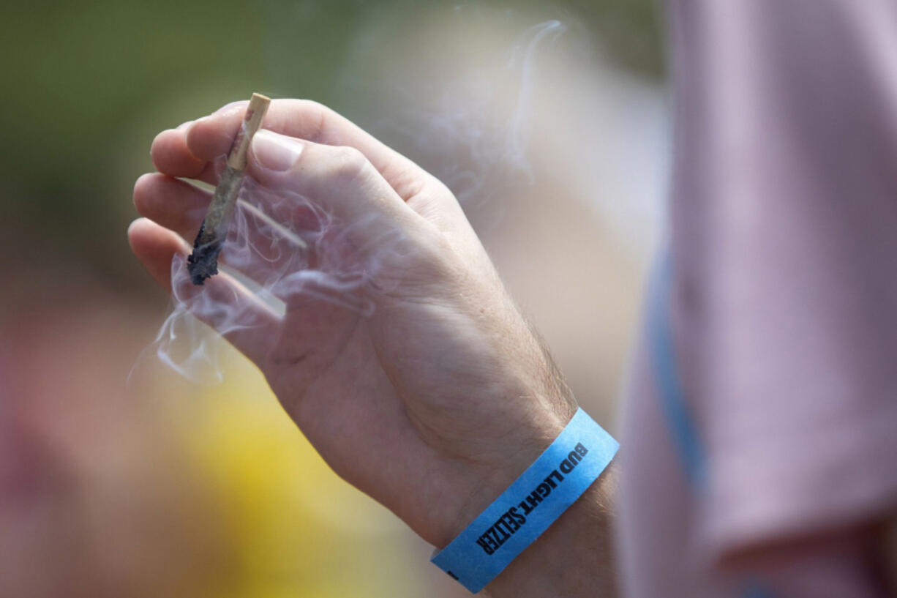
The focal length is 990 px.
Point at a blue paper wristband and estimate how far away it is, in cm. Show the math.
Pixel: (529, 505)
Endpoints: (452, 577), (604, 431)
Size in the image = sqrt((604 - 452)**2 + (577 - 431)**2) = 211 px
Real size ~ 6.5 cm
Depth = focal length * real size / size in the image = 990 * 6.5 / 211 = 30.5 cm
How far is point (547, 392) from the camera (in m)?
0.322
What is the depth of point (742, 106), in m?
0.167
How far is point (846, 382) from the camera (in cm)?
16.1
